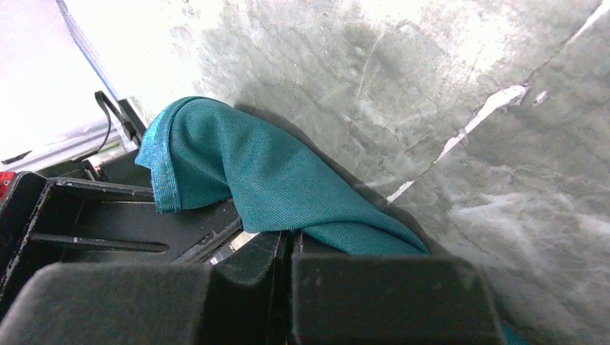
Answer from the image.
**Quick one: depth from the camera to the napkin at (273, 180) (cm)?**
11.4 centimetres.

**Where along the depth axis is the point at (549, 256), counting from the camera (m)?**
0.074 metres.

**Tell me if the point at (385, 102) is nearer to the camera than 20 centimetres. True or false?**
True.

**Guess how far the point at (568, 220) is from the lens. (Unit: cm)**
6.6 centimetres.

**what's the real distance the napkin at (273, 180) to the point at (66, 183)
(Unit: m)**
0.088 metres.

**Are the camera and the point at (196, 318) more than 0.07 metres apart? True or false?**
False.

